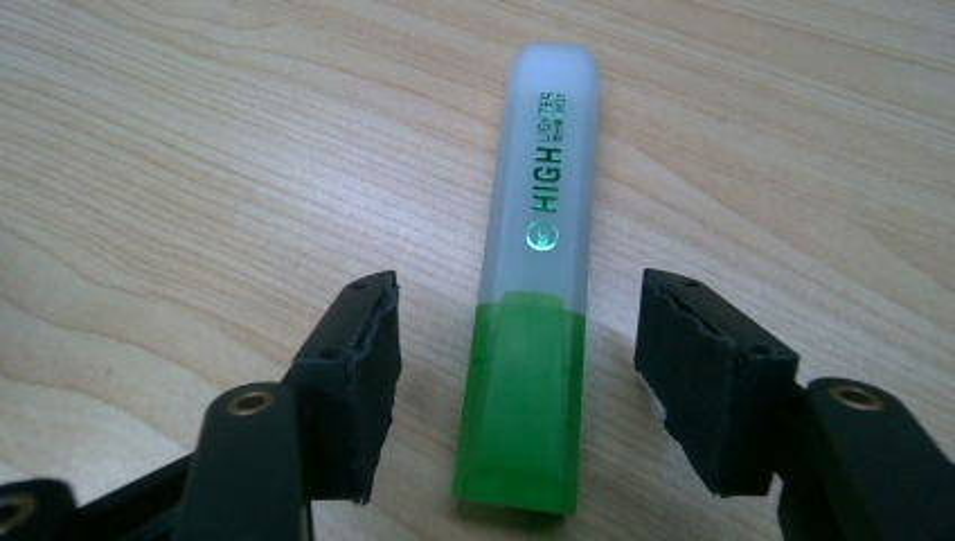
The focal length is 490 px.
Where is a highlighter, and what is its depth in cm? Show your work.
Position in the image: (541, 280)
Opposite edges: (480, 276), (586, 281)
Apparent size = √((586 − 480)² + (281 − 276)²) = 106 px
Actual size ≈ 2.4 cm
Distance = focal length × actual size ÷ apparent size = 490 × 2.4 ÷ 106 = 11.1 cm
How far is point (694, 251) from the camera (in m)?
0.125
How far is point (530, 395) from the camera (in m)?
0.096
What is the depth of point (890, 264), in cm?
12.2
